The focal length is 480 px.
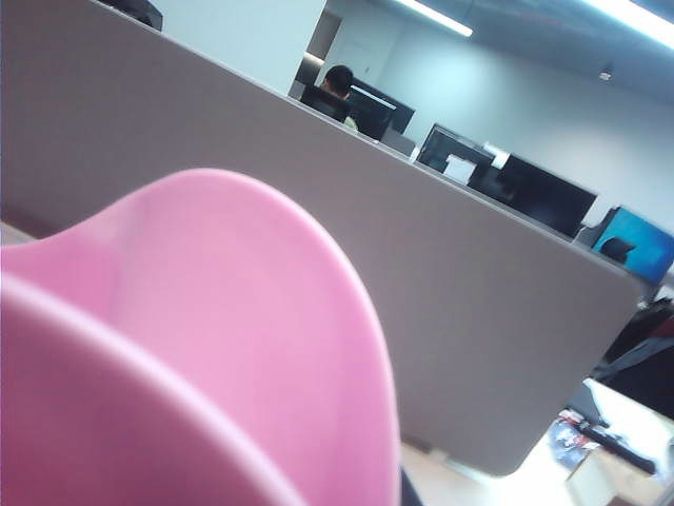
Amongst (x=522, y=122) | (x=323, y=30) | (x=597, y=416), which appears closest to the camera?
(x=597, y=416)

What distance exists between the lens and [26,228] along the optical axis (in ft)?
2.12

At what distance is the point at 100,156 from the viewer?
1.997 feet

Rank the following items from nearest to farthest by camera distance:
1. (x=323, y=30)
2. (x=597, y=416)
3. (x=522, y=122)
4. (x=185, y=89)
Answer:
(x=185, y=89) < (x=597, y=416) < (x=522, y=122) < (x=323, y=30)

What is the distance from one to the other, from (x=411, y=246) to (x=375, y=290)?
0.246 feet

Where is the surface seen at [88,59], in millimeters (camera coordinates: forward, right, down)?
(576, -304, -229)

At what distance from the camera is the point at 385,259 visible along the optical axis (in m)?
0.61

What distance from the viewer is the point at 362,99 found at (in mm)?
3378

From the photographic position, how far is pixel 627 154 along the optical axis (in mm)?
4355

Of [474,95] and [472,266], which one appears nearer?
[472,266]

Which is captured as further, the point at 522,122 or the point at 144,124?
the point at 522,122

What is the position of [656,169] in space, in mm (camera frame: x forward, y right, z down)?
(4229, 2758, -723)

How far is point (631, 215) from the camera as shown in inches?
132.00

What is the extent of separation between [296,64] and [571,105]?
3515 millimetres

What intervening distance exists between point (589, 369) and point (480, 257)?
0.21 m

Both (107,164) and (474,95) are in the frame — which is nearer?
(107,164)

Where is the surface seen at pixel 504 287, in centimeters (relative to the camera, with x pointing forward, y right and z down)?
(60.0, 20.2, 4.5)

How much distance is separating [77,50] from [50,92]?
0.07 metres

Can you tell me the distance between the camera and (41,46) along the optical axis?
0.58 metres

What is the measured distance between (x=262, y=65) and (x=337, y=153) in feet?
4.99

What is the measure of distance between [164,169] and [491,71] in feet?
16.34

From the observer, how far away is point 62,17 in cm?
56.5

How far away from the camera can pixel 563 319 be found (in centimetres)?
60.3
